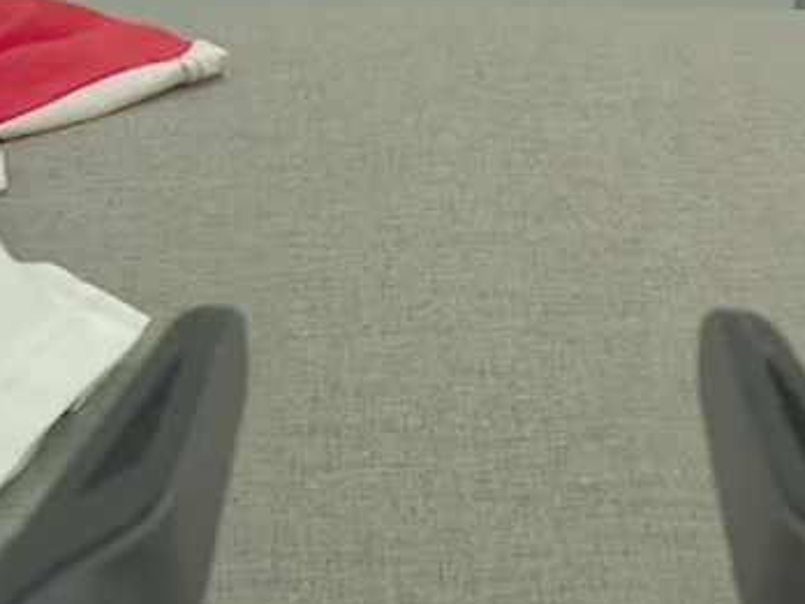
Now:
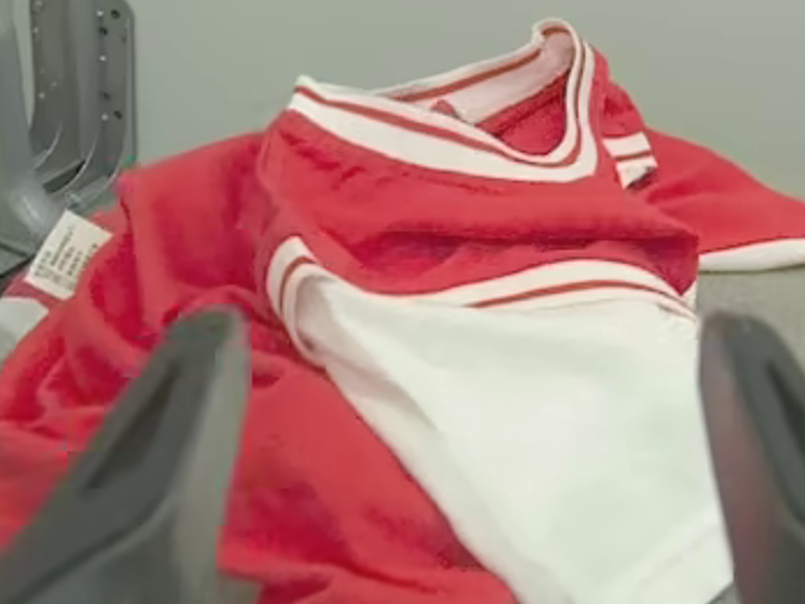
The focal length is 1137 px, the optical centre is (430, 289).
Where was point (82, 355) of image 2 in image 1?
out of view
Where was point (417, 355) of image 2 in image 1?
out of view
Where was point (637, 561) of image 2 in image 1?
out of view
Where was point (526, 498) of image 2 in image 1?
out of view
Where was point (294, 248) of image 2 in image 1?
out of view
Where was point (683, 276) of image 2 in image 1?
out of view
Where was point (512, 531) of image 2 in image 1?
out of view
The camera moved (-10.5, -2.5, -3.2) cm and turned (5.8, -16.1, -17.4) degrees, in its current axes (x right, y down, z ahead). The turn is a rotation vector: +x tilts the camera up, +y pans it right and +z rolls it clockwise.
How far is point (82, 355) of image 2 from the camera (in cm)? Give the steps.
Match in image 1: out of view, so can't triangulate
Depth ≈ 28.5 cm
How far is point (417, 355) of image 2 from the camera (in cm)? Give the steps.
Match in image 1: out of view, so can't triangulate
Depth ≈ 26.6 cm
